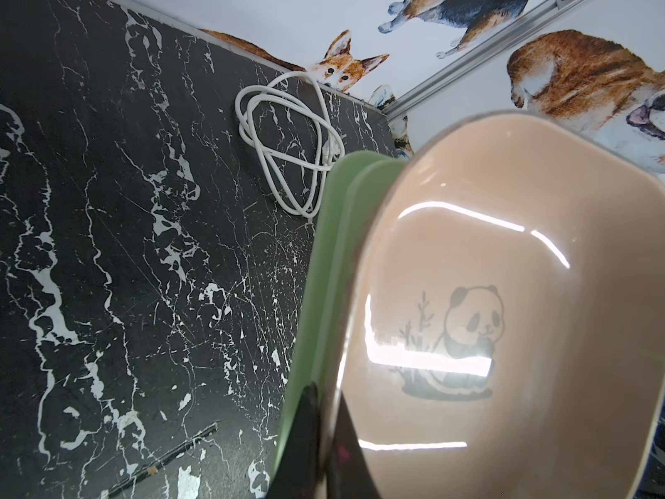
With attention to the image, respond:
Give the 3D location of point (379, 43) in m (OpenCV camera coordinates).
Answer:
(0.091, -0.378, 0.543)

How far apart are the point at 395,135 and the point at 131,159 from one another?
691 millimetres

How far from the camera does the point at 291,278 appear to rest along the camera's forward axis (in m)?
0.404

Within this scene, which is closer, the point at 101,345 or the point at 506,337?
the point at 506,337

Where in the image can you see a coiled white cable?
[286, 143]

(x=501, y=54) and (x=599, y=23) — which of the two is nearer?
(x=599, y=23)

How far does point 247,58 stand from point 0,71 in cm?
28.6

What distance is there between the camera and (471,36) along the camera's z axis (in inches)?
23.51

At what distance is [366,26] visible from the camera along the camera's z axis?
1.613ft

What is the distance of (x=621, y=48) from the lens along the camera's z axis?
519 mm

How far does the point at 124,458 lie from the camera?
23.4 cm

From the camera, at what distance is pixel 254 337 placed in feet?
1.128

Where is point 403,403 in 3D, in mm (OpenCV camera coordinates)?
(28, 57, 113)

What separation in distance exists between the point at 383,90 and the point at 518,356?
0.702 meters

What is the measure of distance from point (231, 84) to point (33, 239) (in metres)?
0.294

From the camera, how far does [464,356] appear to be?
0.406ft

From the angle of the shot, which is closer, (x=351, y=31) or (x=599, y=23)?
(x=351, y=31)

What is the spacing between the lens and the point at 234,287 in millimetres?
336
